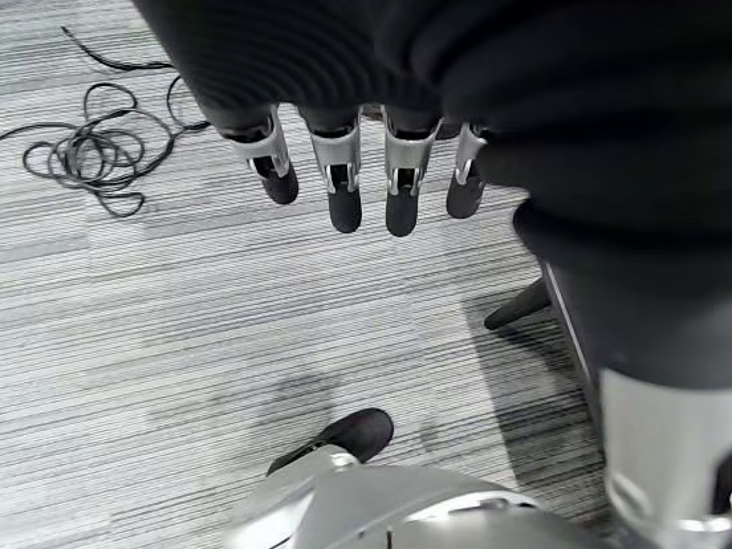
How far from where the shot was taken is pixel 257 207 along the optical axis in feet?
2.266

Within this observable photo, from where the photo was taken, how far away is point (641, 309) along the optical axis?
0.059m

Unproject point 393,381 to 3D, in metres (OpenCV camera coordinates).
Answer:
(0.042, 0.165, 0.634)

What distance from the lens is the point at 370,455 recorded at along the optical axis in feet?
1.767

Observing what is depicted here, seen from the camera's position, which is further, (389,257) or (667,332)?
(389,257)

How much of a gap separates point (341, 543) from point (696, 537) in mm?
130

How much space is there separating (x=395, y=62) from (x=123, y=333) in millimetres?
667

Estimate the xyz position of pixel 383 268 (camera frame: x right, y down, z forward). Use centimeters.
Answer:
(3.0, -0.9, 68.1)

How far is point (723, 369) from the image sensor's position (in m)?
0.057

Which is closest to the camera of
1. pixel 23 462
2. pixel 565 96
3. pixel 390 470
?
pixel 565 96

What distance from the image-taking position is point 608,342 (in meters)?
0.067

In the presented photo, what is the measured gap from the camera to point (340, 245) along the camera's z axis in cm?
68.3

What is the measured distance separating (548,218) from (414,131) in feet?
0.264

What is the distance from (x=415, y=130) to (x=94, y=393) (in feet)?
2.104

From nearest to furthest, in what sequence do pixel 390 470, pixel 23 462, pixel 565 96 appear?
1. pixel 565 96
2. pixel 390 470
3. pixel 23 462

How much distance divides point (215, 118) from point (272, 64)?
0.041m

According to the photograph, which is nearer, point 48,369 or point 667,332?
point 667,332

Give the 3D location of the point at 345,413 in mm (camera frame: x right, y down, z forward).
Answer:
(-30, 205, 610)

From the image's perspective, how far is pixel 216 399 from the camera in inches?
23.72

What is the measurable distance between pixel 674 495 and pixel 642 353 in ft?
0.118

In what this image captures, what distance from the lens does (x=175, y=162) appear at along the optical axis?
70.2 centimetres

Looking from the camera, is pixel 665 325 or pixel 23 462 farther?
pixel 23 462

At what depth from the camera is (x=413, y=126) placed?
0.425 feet
